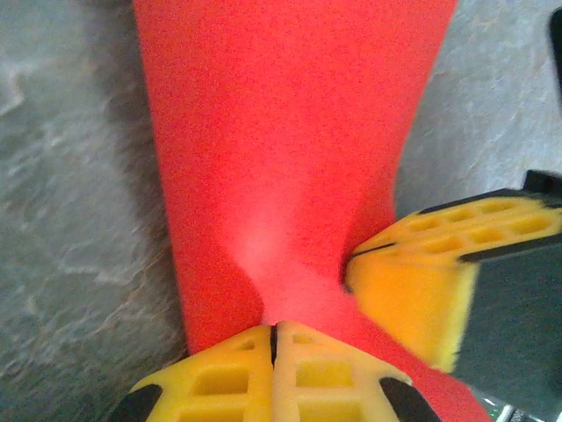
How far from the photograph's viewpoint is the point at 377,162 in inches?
4.75

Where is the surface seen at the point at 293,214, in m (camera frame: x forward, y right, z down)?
(0.097, 0.005, 0.001)

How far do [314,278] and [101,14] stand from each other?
0.083m

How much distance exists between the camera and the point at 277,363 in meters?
0.069

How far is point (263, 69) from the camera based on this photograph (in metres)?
0.081

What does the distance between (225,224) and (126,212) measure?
0.021 m

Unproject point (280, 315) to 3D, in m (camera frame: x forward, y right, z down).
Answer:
(0.098, 0.001, 0.029)

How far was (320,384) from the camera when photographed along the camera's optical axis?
73 millimetres

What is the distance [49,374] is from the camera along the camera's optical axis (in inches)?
2.50

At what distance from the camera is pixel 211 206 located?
0.076 metres

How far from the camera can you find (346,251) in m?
0.117

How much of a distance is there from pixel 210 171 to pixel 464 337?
0.265 feet

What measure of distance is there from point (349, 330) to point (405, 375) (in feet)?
0.192

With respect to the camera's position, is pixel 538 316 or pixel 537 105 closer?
pixel 538 316

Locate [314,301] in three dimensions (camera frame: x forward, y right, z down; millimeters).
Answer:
(107, 12, 28)

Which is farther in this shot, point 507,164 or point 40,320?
point 507,164

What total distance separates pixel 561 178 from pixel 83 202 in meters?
0.161

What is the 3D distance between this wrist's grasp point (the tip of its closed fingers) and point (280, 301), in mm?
10

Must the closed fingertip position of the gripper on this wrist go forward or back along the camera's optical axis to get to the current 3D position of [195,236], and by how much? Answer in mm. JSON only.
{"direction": "back", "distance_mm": 18}

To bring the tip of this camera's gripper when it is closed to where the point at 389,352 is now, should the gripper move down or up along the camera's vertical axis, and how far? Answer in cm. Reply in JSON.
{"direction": "down", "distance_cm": 2.3}

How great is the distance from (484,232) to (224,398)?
0.089 m

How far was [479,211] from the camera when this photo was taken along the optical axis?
11.8 centimetres

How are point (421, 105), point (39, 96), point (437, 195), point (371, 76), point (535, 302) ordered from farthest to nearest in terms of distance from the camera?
point (437, 195), point (421, 105), point (371, 76), point (535, 302), point (39, 96)

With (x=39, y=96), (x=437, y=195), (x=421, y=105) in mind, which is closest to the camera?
(x=39, y=96)

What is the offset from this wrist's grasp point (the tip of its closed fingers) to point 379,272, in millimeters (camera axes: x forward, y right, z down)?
(13, 31, -16)

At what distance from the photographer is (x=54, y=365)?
0.209ft

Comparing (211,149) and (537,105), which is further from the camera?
(537,105)
